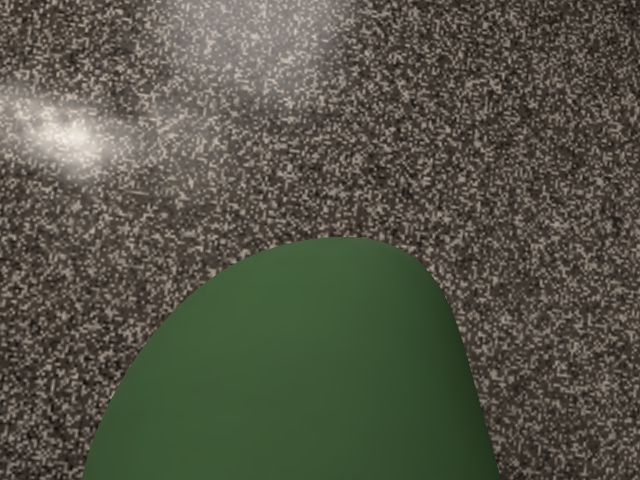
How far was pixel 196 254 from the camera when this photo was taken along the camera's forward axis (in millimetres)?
1267

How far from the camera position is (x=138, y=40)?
50.95 inches

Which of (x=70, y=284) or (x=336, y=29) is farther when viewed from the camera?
(x=336, y=29)

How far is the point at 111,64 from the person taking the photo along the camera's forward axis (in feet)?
4.217

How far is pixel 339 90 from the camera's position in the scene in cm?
132.1

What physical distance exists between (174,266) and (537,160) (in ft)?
3.516

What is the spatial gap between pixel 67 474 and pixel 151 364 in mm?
1066

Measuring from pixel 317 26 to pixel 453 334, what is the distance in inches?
44.53

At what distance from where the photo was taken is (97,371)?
123.2 centimetres

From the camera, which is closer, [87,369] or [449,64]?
[87,369]

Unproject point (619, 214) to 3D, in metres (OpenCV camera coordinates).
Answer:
(0.870, -0.074, 1.349)

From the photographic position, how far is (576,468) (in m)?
1.295

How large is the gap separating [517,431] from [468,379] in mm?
1021

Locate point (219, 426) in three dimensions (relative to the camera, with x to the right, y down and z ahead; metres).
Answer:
(-0.075, 0.139, 0.345)

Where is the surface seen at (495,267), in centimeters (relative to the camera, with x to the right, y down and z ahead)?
(49.8, 7.8, 131.6)

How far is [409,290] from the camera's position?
16.81 inches

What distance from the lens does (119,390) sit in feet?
1.473

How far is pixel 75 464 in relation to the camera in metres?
1.214

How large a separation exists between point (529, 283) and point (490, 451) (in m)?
0.993

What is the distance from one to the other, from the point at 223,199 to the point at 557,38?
3.561 ft
